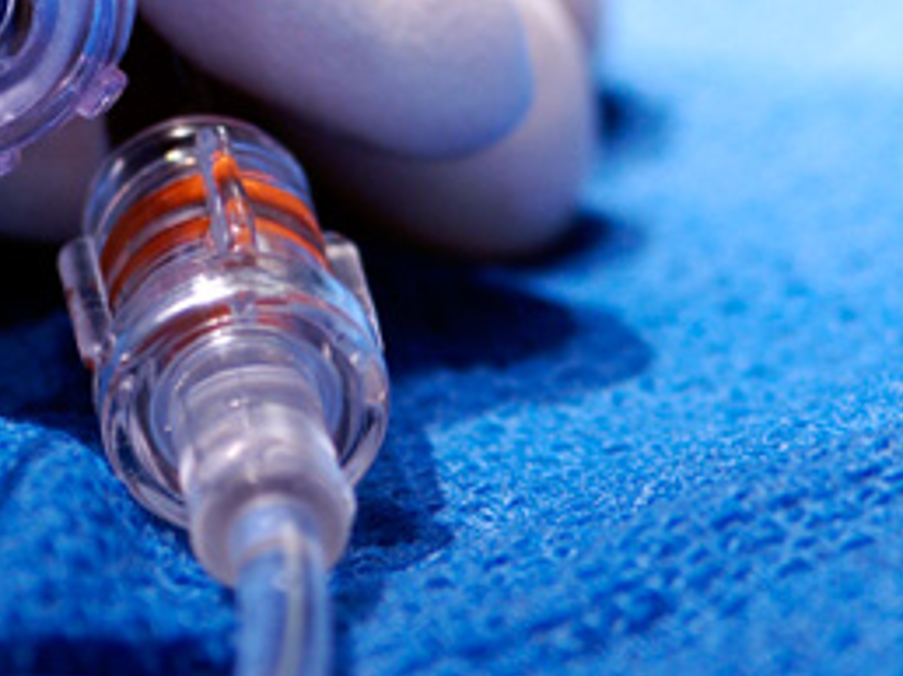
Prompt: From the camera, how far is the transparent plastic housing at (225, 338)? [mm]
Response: 104 mm

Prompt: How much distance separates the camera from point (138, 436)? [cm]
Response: 10.6 cm

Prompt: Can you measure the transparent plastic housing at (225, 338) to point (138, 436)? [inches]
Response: 0.2 in

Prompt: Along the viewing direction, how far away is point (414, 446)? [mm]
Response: 114 mm

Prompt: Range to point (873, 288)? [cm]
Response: 12.9 cm

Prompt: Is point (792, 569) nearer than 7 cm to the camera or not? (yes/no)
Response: no

